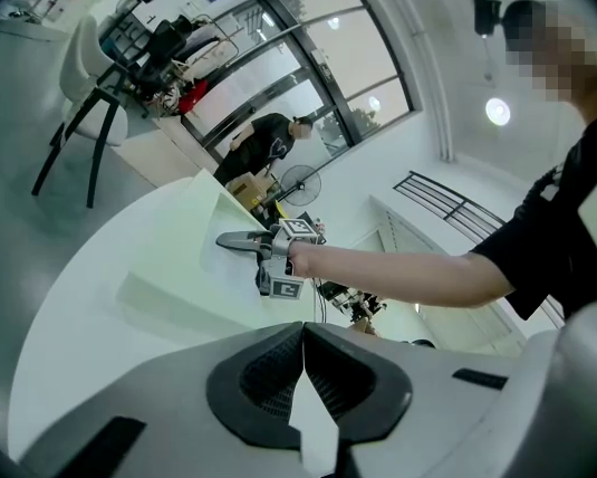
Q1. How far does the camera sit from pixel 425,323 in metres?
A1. 4.44 m

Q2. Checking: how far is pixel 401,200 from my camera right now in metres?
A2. 3.20 m

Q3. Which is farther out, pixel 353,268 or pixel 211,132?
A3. pixel 211,132

